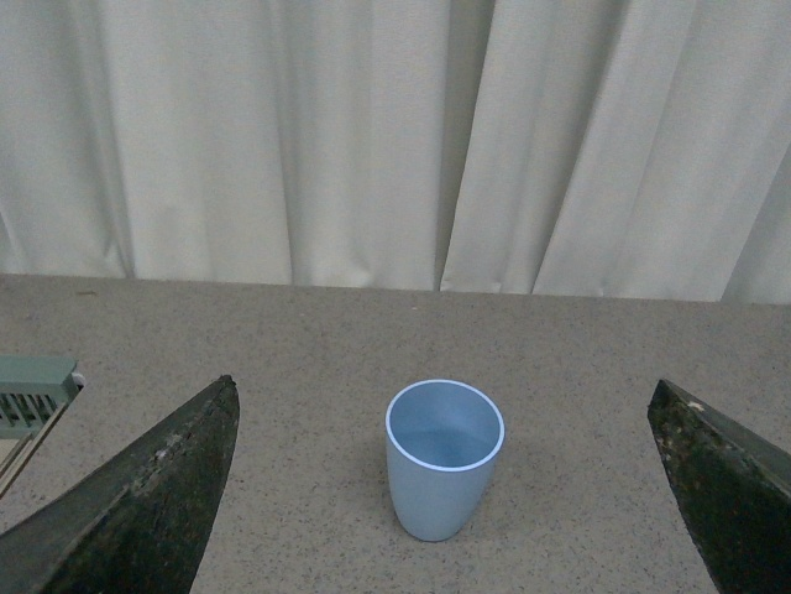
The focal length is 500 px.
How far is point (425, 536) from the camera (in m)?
0.359
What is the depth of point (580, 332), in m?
0.607
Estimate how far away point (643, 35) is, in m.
0.489
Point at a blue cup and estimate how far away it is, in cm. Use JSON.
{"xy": [444, 475], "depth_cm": 29.9}
